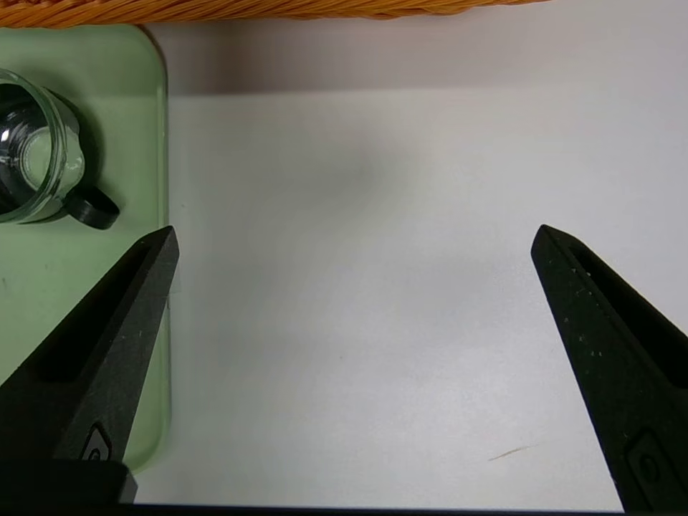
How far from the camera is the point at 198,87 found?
275 mm

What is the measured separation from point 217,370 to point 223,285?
0.05 meters

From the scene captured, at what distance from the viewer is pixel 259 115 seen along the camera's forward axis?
0.28 metres

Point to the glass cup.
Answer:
[2, 146]

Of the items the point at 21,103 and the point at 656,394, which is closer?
the point at 656,394

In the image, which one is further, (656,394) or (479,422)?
(479,422)

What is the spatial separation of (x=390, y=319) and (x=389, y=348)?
0.02 metres

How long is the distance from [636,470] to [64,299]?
0.962 feet

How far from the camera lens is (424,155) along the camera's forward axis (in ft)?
0.90

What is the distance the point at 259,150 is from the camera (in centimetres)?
27.4

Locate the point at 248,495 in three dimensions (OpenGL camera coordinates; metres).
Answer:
(-0.057, -0.142, -0.272)

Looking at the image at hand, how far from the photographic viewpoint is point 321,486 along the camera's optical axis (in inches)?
10.70

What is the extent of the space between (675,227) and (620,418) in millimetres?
229

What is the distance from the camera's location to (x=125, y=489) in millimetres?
58

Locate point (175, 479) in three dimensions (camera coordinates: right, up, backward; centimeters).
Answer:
(-10.2, -13.4, -27.3)

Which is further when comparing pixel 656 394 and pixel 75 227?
pixel 75 227

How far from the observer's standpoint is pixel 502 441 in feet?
0.89

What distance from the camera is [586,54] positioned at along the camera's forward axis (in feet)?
0.90
